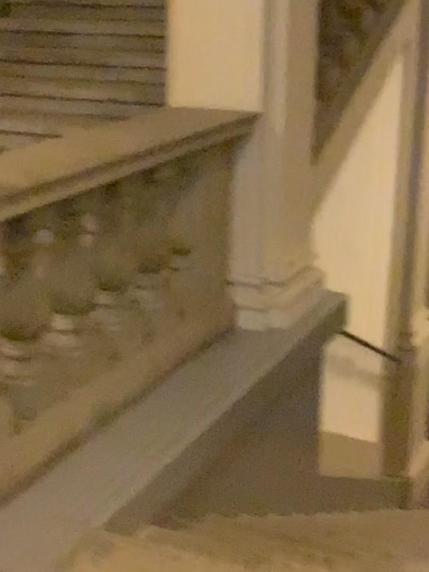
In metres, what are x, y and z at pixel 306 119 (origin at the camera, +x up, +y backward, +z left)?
(0.69, -4.50, -0.38)

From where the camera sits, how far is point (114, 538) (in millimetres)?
2834

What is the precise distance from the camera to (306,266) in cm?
471

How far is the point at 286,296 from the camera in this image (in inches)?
179

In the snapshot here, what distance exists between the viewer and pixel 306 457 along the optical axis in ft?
15.7

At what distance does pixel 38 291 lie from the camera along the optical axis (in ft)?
10.6

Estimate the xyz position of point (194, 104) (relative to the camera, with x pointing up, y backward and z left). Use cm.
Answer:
(72, -430, 8)

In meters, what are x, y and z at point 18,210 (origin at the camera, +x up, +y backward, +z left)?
(0.21, -2.96, 0.54)

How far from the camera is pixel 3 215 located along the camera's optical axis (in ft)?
9.48

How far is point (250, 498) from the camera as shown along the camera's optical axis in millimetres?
4471

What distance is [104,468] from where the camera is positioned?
321 centimetres

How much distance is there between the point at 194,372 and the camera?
3.98 m
